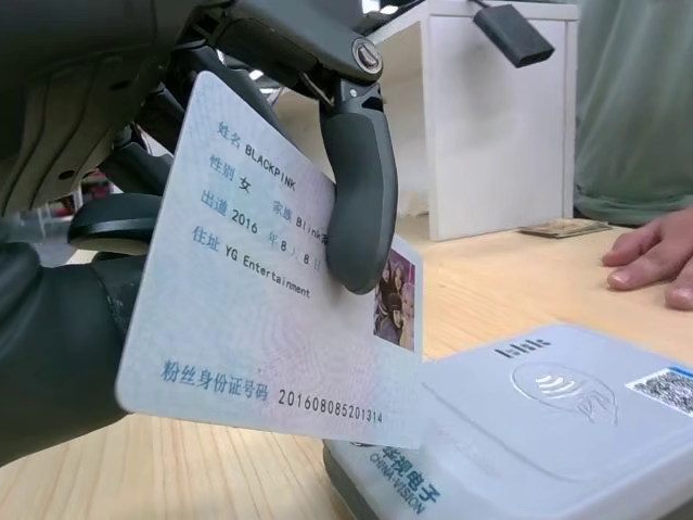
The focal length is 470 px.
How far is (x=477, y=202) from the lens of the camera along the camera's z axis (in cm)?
50.1

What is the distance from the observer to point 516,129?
502 mm

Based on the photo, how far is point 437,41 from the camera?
0.45 metres

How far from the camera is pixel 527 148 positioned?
51.2 centimetres

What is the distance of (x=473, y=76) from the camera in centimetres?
47.1

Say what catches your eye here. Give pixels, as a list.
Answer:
- ID card (270, 315)
- card reader (575, 425)

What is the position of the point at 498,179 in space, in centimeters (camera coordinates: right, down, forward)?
(16.3, -8.7, 50.6)

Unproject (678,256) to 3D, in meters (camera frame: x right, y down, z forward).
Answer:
(0.228, -0.002, 0.321)

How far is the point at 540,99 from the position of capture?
1.663 feet

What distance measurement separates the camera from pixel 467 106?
476mm

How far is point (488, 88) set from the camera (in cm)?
48.0
